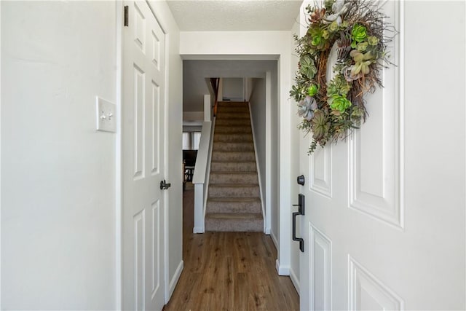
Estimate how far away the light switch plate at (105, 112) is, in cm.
88.9
